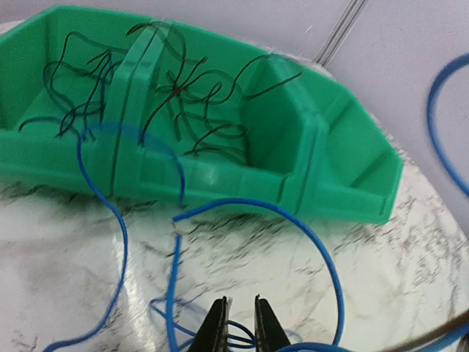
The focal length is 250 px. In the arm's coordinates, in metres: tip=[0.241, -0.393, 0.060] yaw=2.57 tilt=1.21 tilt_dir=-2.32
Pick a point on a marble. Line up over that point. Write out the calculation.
Marble: at (403, 269)
Going straight down, the gripper lands at: (207, 325)
Gap right in the picture ≈ 0.221 m
Gap up in the picture ≈ 0.053 m
Picture right, in the arm's axes = (cos(yaw), sin(yaw)) = (cos(2.57), sin(2.57)) = (-0.841, 0.541)
Picture up, in the arm's axes = (-sin(yaw), cos(yaw)) = (-0.541, -0.841)
Move = gap right × picture right + gap up × picture up = 0.221 × (-0.841, 0.541) + 0.053 × (-0.541, -0.841) = (-0.215, 0.075) m
Goal = tip + move = (0.241, -0.393) + (-0.215, 0.075) = (0.026, -0.318) m
Distance to move = √((-0.215)² + 0.075²) = 0.228 m
Lined up before moving (within 0.02 m)? 0.228 ≥ 0.02, so no
